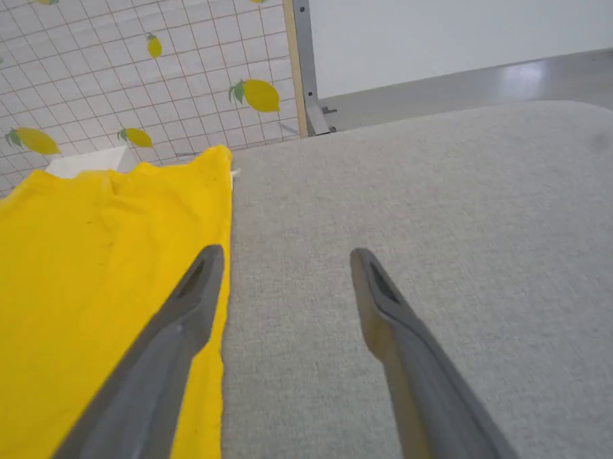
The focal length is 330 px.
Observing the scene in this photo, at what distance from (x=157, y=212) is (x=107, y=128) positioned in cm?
67.6

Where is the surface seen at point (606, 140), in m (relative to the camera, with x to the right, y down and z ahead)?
(0.283, -0.084, 0.328)

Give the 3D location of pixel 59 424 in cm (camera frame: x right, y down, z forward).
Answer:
(-14.1, 11.2, 17.6)

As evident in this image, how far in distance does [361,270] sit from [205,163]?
0.290m

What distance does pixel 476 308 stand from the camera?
21.4 centimetres

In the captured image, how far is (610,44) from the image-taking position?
1075mm

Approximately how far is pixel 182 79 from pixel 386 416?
0.801 meters

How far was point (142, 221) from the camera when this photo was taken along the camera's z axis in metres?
0.288

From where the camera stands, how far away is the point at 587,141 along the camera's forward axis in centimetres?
32.8

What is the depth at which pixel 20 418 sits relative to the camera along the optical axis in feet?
0.584

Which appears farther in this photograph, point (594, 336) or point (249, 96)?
point (249, 96)

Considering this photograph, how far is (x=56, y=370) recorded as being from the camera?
0.197m

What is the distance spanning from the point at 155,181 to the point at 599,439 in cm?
37.1

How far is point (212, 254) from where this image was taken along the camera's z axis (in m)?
0.100

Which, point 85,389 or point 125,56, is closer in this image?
point 85,389

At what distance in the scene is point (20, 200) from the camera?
12.67 inches

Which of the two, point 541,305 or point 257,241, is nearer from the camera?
point 541,305
